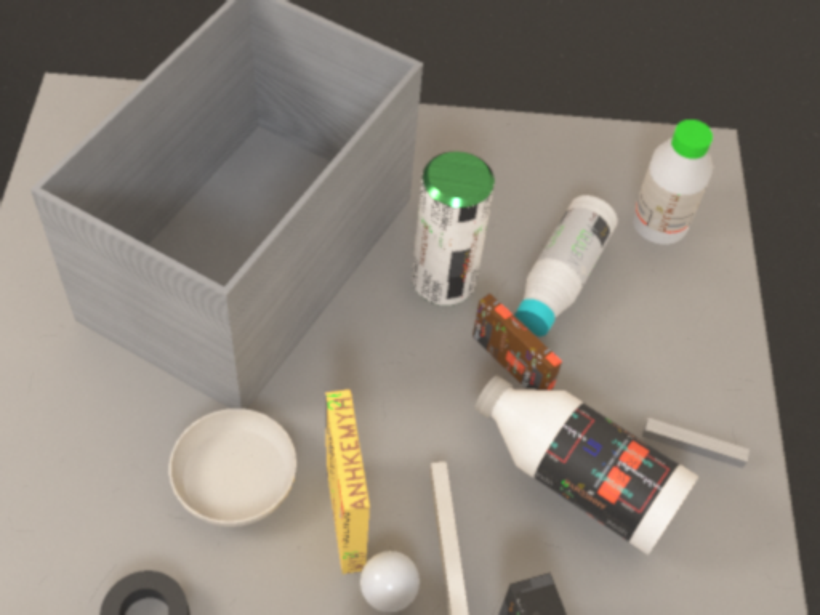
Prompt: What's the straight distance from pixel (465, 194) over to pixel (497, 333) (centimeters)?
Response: 11.8

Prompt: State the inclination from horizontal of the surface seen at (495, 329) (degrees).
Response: 89

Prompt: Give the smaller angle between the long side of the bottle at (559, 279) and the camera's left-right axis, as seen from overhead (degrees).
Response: 62

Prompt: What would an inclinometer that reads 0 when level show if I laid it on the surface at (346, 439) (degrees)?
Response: 0

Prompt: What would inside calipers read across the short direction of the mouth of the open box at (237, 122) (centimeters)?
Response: 15.0

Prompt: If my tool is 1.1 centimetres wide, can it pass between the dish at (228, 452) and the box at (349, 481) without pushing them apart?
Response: Yep.

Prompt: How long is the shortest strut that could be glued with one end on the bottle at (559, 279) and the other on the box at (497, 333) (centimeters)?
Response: 1.7

